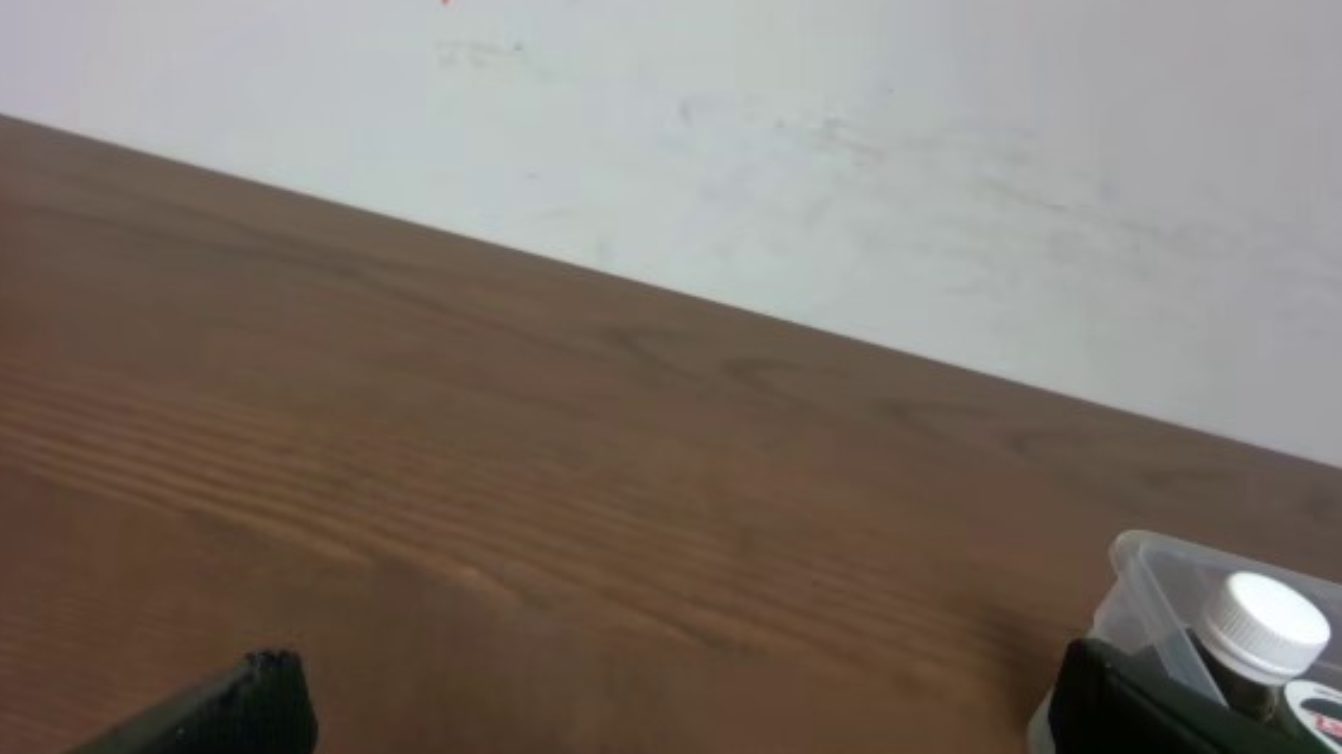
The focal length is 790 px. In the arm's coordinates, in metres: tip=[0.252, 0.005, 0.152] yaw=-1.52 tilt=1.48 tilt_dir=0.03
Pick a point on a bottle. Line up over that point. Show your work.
Bottle: pixel (1261, 627)
Going straight down, the gripper lands: below the image
Offset right in the image ≈ 0.207 m
Offset up in the image ≈ 0.105 m
Image right, in the arm's axes = (cos(yaw), sin(yaw)) = (cos(-1.52), sin(-1.52)) = (0.051, -0.999)
Image up, in the arm's axes = (-sin(yaw), cos(yaw)) = (0.999, 0.051)
Move = offset right × image right + offset up × image up = 0.207 × (0.051, -0.999) + 0.105 × (0.999, 0.051) = (0.115, -0.201) m
Target = tip + move = (0.252, 0.005) + (0.115, -0.201) = (0.367, -0.196) m
Length of the move = √(0.115² + (-0.201)²) = 0.232 m
Lined up before moving (within 0.02 m)? 0.232 ≥ 0.02, so no
